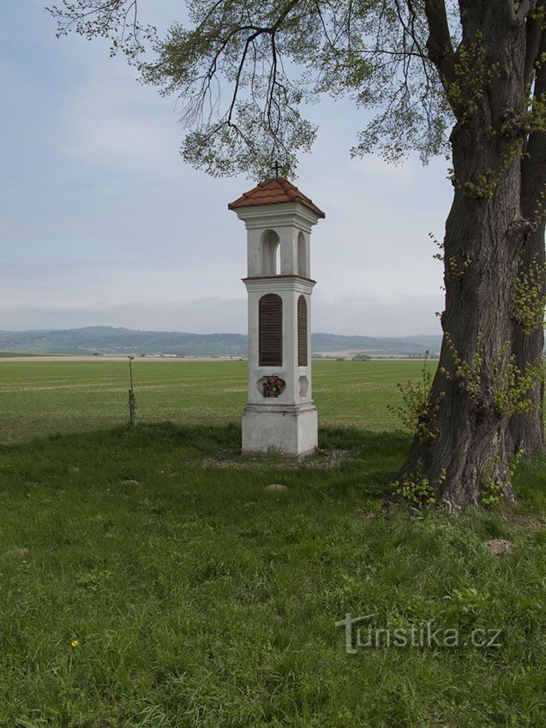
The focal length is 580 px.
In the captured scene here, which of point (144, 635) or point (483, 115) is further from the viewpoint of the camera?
point (483, 115)

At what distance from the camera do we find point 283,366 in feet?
36.0

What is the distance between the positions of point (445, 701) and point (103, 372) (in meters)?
66.5

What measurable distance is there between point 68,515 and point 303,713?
3.97 meters

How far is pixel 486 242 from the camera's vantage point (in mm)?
6121

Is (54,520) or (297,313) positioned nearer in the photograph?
(54,520)

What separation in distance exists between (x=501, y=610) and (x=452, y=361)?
2.88 m

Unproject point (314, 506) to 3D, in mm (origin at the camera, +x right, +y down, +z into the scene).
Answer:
(455, 1577, 6363)

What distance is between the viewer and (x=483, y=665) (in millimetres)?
3432

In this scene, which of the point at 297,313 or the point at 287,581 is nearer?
the point at 287,581

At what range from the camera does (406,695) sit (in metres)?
3.06

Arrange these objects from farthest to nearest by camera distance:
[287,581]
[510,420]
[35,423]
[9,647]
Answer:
1. [35,423]
2. [510,420]
3. [287,581]
4. [9,647]

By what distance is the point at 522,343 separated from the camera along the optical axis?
9164mm

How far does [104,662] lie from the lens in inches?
130

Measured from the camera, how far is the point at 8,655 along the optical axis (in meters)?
3.40

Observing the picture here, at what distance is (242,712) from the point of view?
2924 millimetres

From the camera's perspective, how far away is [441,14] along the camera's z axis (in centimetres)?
701

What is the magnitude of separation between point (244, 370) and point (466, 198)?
213 feet

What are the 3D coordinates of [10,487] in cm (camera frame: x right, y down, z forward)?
(-346, 163, 760)

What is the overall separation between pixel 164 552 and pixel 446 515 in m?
2.83

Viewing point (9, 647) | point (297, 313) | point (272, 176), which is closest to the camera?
point (9, 647)

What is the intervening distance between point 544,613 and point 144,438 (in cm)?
891

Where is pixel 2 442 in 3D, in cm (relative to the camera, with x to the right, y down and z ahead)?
(-602, 174, 1280)
